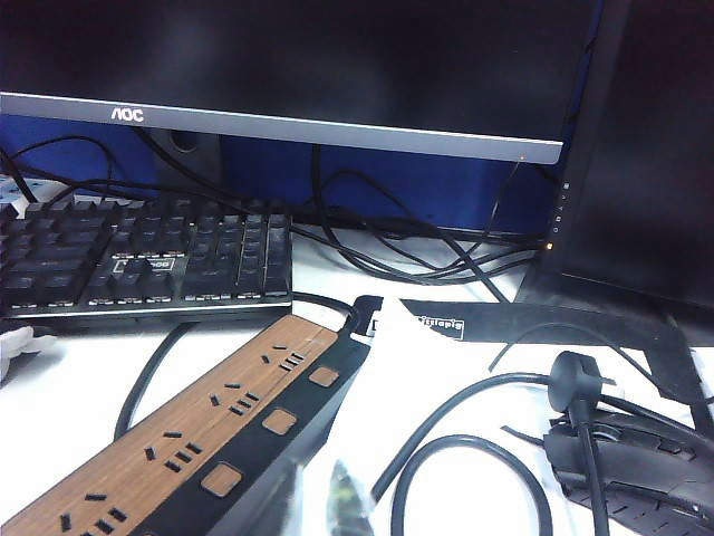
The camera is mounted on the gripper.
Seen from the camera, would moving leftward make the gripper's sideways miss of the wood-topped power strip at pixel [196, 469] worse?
No.

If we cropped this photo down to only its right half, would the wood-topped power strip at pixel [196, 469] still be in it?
No.

